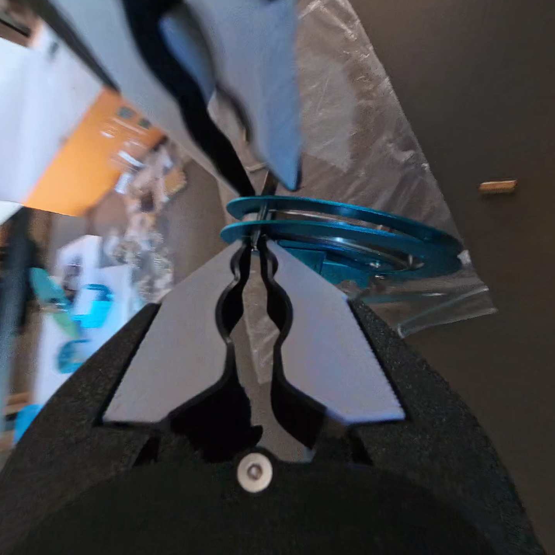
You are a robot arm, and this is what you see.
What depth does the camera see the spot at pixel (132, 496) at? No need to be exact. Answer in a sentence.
In this image, the depth of the spot at pixel (132, 496) is roughly 5cm.
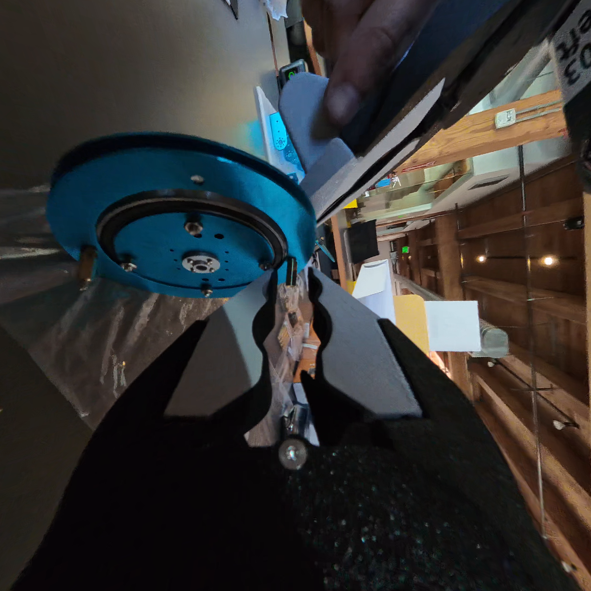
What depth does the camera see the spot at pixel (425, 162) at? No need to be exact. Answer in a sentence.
In this image, the depth of the spot at pixel (425, 162) is roughly 235cm.
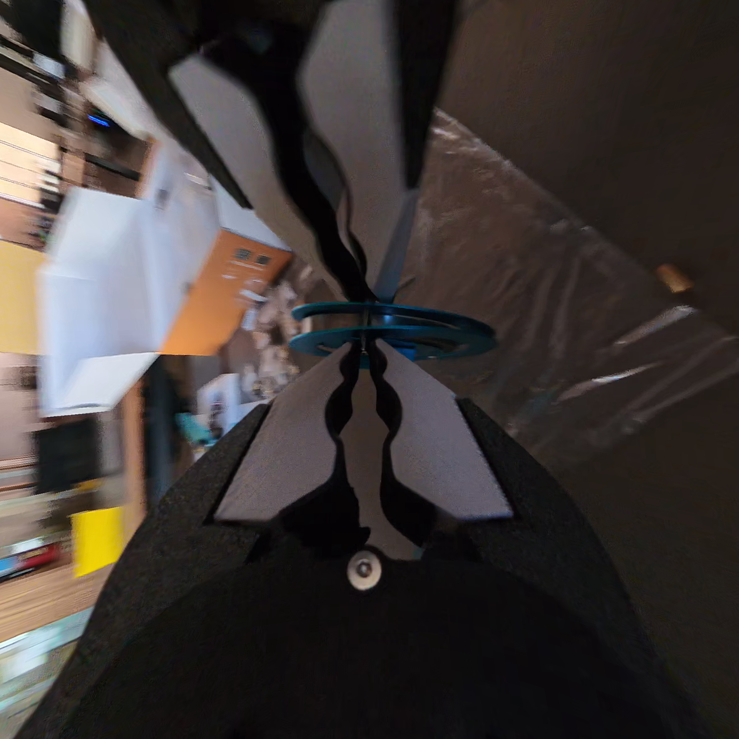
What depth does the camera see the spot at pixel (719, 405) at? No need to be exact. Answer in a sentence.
In this image, the depth of the spot at pixel (719, 405) is roughly 14cm.
